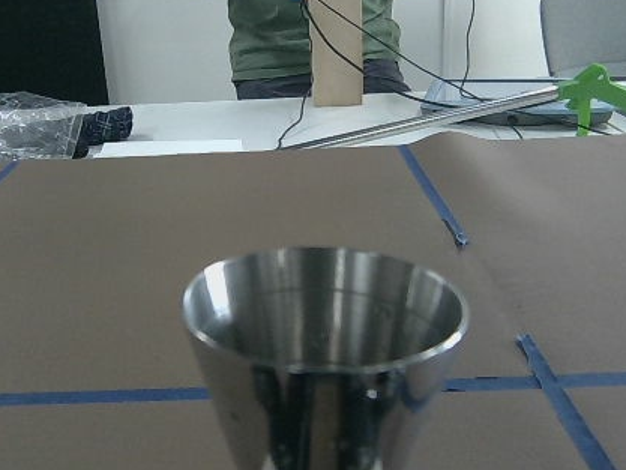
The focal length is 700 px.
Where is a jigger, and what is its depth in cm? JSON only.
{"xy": [326, 346], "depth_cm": 17.6}
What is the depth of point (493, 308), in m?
0.41
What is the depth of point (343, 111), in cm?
127.7
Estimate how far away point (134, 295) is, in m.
0.45
